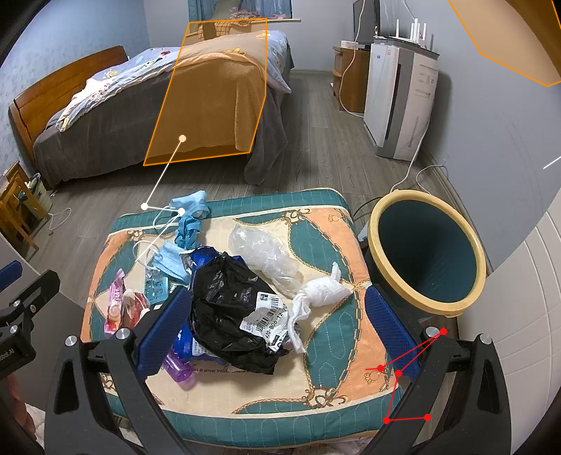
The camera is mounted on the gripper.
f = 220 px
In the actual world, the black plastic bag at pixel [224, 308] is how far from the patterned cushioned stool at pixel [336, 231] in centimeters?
22.6 centimeters.
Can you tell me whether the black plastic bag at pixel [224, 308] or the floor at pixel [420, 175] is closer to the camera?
The black plastic bag.
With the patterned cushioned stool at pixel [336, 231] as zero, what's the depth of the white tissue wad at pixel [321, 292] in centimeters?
-9.8 centimeters.
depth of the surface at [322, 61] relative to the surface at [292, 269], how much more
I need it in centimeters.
197.4 centimeters.
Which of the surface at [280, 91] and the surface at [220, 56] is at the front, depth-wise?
The surface at [220, 56].
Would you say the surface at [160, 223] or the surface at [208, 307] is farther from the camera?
The surface at [160, 223].
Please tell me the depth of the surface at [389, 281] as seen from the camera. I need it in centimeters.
26.8 centimeters.
